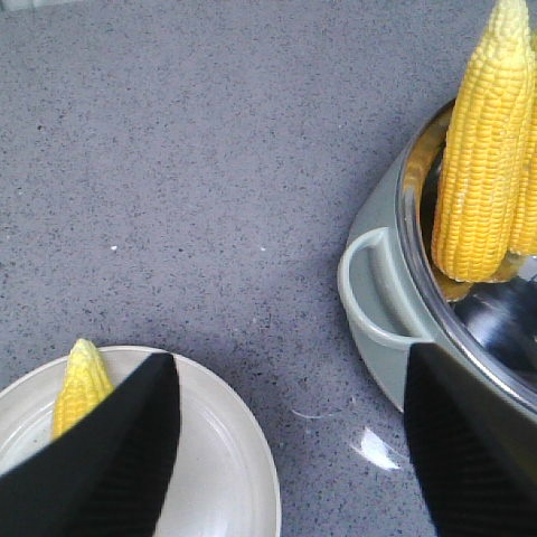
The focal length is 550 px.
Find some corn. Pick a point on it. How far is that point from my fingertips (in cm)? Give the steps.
Where the fingertips would meet: pixel (292, 384), depth ~ 12.0 cm
Corn: pixel (495, 101), depth ~ 30.4 cm
Ahead = object depth - fingertip depth = 30.4 - 12.0 = 18.4 cm
Right of the fingertips ~ 11.1 cm
Down from the fingertips ~ -11.0 cm
Straight-line distance = sqrt(ahead**2 + right**2 + down**2) = sqrt(18.4**2 + 11.1**2 + (-11.0)**2) = 24.1 cm
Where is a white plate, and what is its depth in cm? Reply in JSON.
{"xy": [223, 492], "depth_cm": 34.9}
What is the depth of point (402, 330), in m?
0.304
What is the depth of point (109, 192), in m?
0.437
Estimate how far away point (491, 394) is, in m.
0.095
